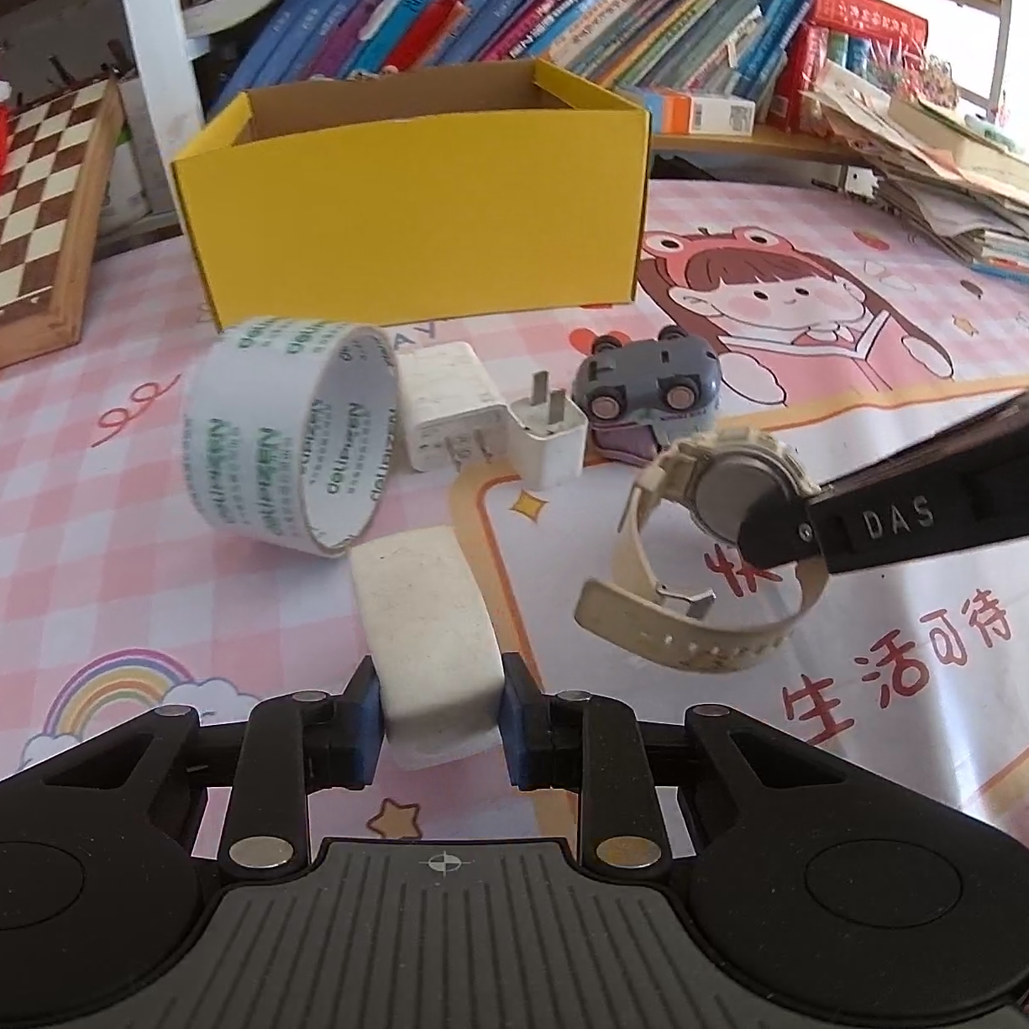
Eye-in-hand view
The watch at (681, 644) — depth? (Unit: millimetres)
163 millimetres
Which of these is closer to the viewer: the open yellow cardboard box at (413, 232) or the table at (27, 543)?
The table
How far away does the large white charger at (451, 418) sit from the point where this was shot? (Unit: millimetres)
245 millimetres
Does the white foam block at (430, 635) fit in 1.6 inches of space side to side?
Yep
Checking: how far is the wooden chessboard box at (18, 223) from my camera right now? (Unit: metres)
0.344 metres
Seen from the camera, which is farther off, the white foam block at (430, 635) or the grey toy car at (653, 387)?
The grey toy car
